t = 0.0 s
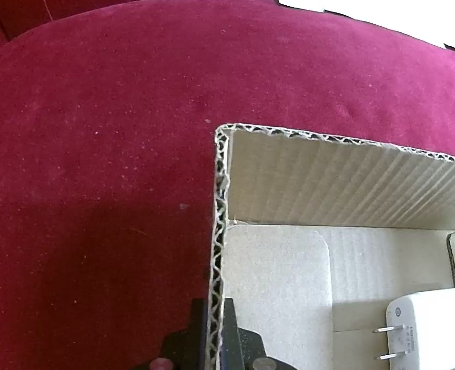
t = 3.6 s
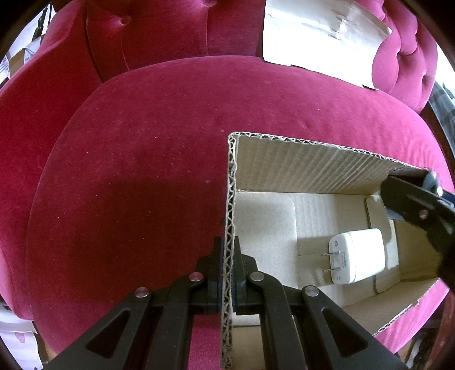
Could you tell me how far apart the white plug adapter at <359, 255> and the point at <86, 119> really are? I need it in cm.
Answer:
About 40.4 cm
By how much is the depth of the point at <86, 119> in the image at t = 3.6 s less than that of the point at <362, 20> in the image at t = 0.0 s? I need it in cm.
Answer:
8.1 cm
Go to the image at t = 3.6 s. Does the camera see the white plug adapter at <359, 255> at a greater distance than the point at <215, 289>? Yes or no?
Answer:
Yes
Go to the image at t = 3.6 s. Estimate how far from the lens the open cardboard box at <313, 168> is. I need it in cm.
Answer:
About 11.2 cm
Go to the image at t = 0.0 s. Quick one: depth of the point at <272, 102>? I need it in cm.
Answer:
About 19.9 cm
